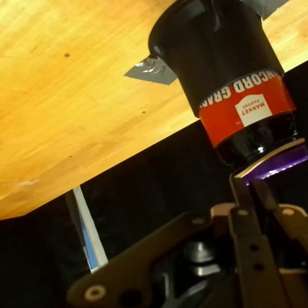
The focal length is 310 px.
> From this vantage point, how far off is the tan strip at (284, 148) in centimeters?
about 22.0 cm
> What's the depth to the spot at pixel (62, 63) in centimeters?
about 25.1 cm
> How much distance separates the camera from the spot at pixel (10, 183) in centimeters?
about 51.0 cm
> How far from the camera would you say the spot at pixel (252, 26) is in centimeters?
about 23.8 cm
